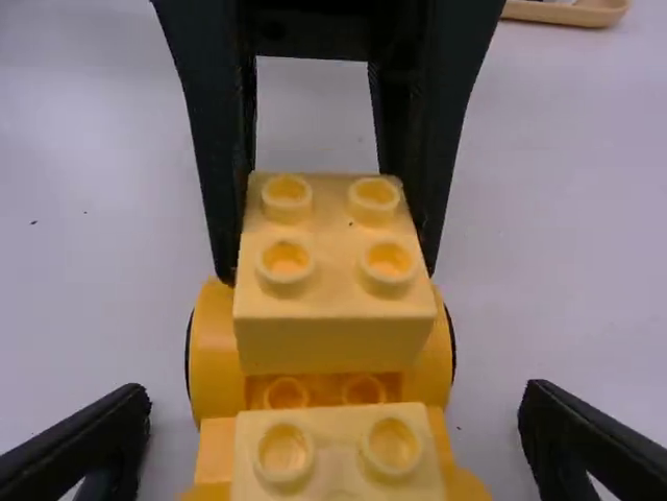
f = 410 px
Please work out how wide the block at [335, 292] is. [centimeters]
3.2 centimeters.

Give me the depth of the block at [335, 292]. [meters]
0.066 meters.

